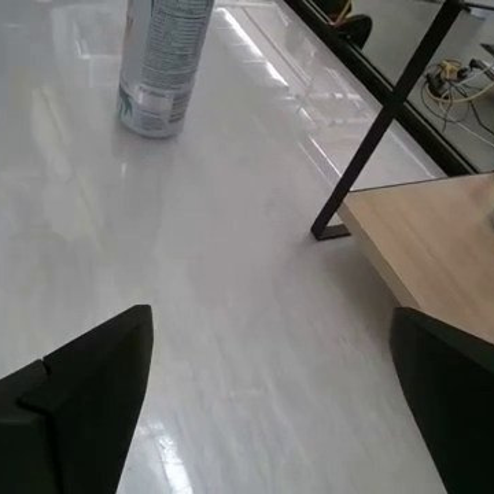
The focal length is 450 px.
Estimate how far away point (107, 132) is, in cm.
36.7
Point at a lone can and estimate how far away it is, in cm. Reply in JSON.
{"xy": [159, 62], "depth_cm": 32.6}
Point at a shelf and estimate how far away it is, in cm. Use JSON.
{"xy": [434, 254], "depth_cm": 31.1}
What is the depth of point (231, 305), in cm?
29.2
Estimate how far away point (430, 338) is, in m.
0.09
